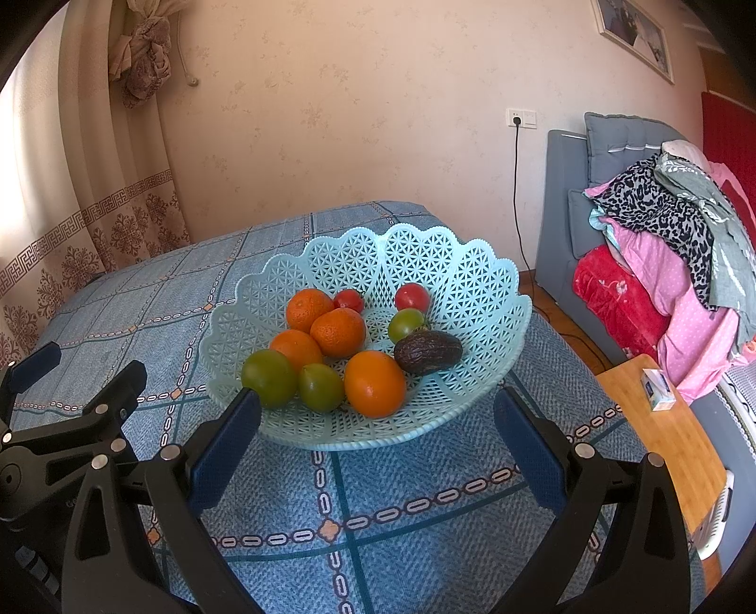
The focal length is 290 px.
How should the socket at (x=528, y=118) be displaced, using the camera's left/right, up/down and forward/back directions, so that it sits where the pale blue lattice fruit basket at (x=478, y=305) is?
Left by 64.2 cm, down by 89.5 cm, back by 79.4 cm

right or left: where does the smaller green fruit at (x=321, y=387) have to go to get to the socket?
Right

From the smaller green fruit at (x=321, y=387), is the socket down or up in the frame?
Up

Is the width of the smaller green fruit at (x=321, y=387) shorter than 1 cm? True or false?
False

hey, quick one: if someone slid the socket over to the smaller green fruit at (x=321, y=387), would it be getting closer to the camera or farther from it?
Closer

